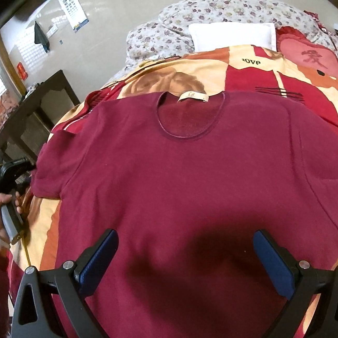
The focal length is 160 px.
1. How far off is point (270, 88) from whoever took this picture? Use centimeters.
26.9 centimeters
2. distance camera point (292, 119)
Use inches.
5.5 inches
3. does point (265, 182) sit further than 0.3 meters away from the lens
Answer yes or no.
No
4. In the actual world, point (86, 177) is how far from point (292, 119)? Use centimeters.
28.3 centimeters
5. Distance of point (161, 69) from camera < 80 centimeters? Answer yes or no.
Yes
